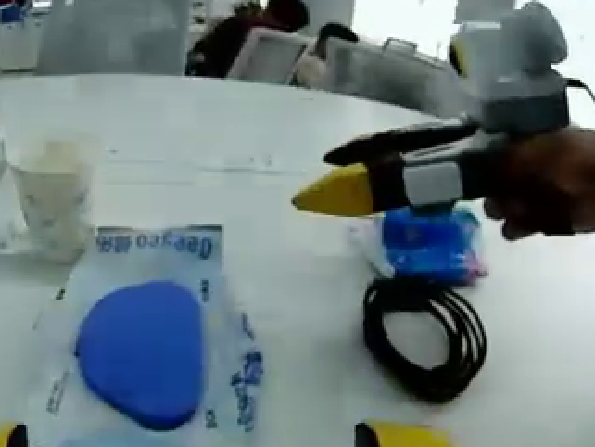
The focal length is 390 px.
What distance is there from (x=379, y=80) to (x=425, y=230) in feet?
4.283

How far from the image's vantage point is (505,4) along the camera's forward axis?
2314mm

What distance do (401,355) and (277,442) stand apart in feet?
0.340

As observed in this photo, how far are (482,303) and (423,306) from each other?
0.076 metres

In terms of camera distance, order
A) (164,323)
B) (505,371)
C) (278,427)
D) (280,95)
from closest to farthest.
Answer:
1. (278,427)
2. (164,323)
3. (505,371)
4. (280,95)

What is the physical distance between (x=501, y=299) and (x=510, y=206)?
163mm

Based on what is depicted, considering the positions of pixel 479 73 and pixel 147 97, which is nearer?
pixel 479 73

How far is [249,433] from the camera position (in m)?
0.185

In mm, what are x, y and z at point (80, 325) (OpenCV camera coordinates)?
(-128, 62, 204)

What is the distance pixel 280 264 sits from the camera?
0.319 m

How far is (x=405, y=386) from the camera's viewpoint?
237 millimetres

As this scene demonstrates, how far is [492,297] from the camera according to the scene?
0.344 meters

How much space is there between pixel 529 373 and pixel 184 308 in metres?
0.277

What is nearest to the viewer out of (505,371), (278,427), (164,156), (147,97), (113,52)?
(278,427)

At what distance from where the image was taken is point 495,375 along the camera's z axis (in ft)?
0.850

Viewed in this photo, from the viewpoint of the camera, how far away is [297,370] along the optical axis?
232 mm

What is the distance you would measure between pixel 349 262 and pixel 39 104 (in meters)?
0.627

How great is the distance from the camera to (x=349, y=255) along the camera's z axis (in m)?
0.349

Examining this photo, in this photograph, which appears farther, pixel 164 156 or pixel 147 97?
pixel 147 97

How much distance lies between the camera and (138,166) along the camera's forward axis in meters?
0.422

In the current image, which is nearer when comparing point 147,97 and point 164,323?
point 164,323

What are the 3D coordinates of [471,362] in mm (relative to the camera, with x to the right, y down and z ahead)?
(134, 98, 260)

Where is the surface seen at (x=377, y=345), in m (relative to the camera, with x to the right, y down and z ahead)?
(0.057, 0.081, 0.256)
